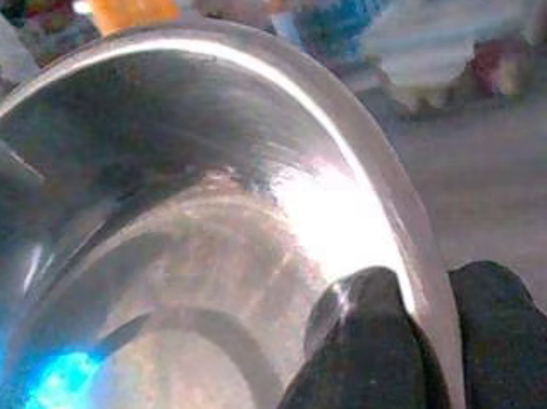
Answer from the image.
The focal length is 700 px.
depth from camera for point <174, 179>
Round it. 16 cm
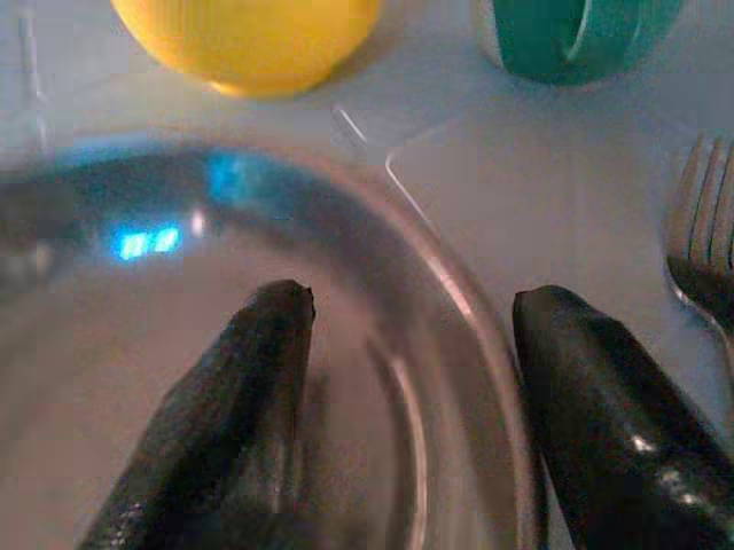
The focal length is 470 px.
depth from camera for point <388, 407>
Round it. 11 cm
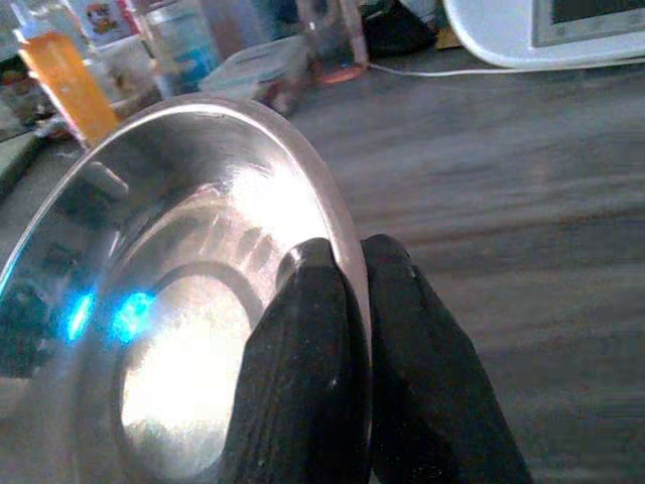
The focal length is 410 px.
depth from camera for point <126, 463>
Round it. 14 cm
